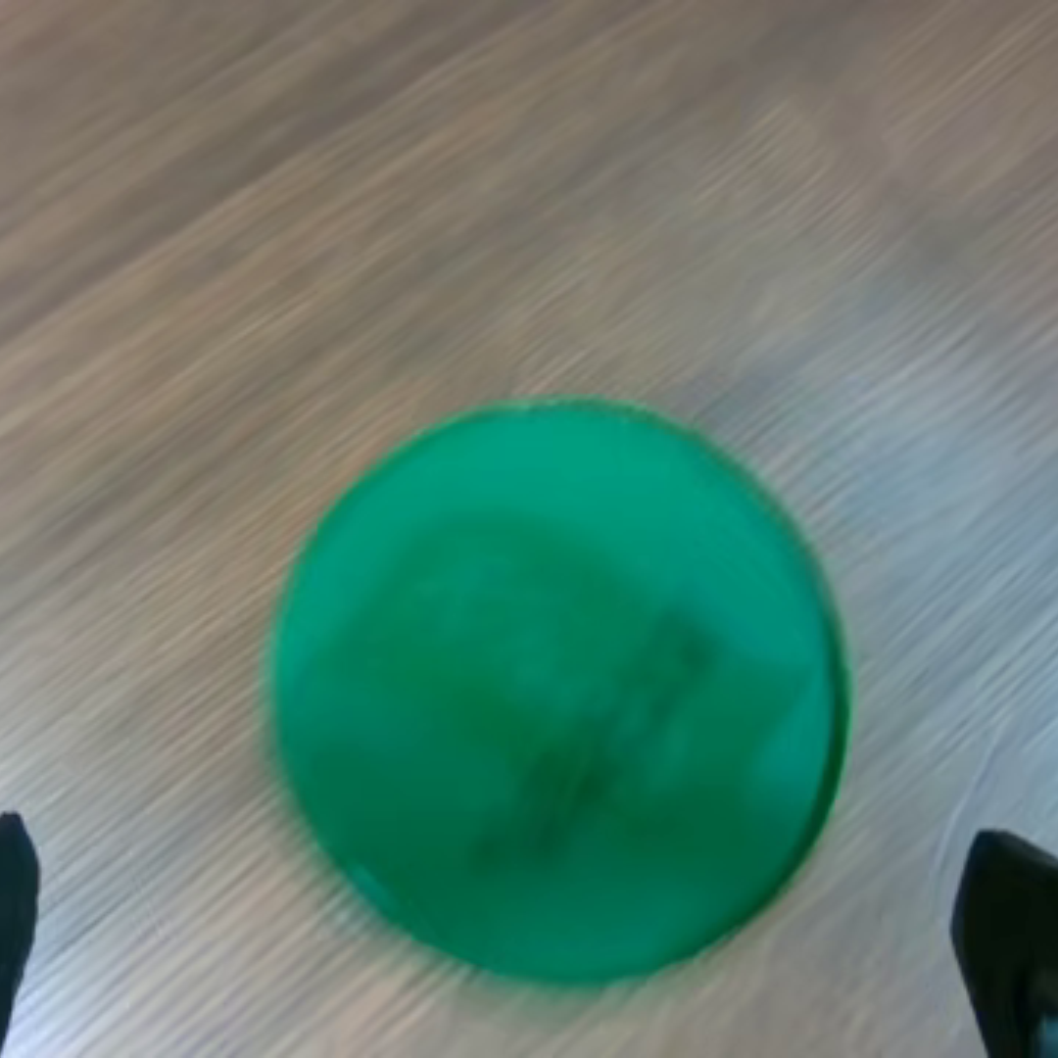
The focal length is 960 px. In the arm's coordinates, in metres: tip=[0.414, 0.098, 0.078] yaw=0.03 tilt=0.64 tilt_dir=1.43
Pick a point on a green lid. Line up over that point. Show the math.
Green lid: pixel (559, 692)
Spot straight below the gripper: (438, 800)
Gap right in the picture ~ 0.024 m
Gap up in the picture ~ 0.021 m
Picture right, in the arm's axes = (cos(yaw), sin(yaw)) = (cos(0.03), sin(0.03)) = (1.000, 0.030)
Picture up, in the arm's axes = (-sin(yaw), cos(yaw)) = (-0.030, 1.000)
Move = gap right * picture right + gap up * picture up = 0.024 * (1.000, 0.030) + 0.021 * (-0.030, 1.000) = (0.023, 0.022) m
New position = tip + move = (0.414, 0.098) + (0.023, 0.022) = (0.437, 0.120) m
Distance to move = sqrt(0.023**2 + 0.022**2) = 0.032 m
Already lined up (within 0.02 m)? 0.032 >= 0.02, so no
